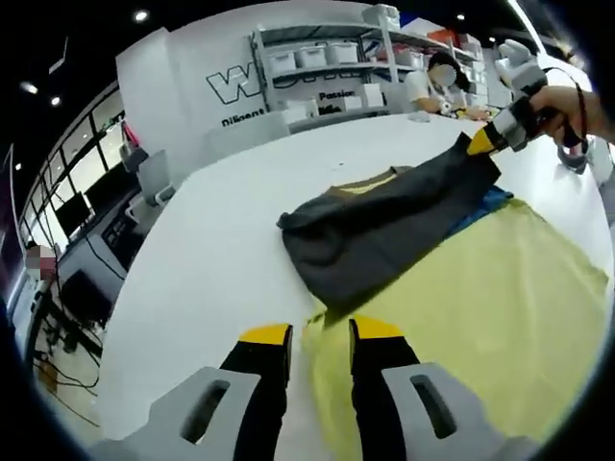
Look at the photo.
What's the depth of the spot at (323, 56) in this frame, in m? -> 1.551 m
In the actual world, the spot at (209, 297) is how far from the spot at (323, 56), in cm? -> 234.3 cm
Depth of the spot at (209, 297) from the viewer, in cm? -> 19.3 cm
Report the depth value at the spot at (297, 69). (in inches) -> 60.0 in
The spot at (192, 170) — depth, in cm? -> 207.5 cm
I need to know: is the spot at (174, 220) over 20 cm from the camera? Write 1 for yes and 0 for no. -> 1
